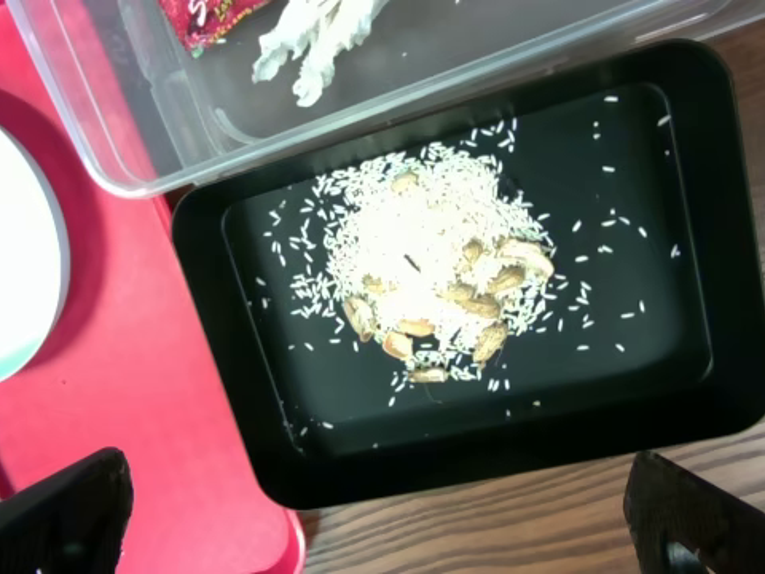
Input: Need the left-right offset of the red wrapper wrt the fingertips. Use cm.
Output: 9.4 cm to the left
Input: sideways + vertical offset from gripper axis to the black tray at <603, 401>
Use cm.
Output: 12.6 cm to the right, 10.8 cm down
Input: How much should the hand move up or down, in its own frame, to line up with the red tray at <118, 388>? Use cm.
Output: 12.6 cm down
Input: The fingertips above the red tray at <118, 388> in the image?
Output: no
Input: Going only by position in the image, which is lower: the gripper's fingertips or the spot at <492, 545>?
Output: the spot at <492, 545>
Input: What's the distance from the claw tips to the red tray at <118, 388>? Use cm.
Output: 29.0 cm
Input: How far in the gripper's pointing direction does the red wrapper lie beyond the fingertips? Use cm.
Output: 22.2 cm
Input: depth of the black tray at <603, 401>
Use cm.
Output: 28.9 cm
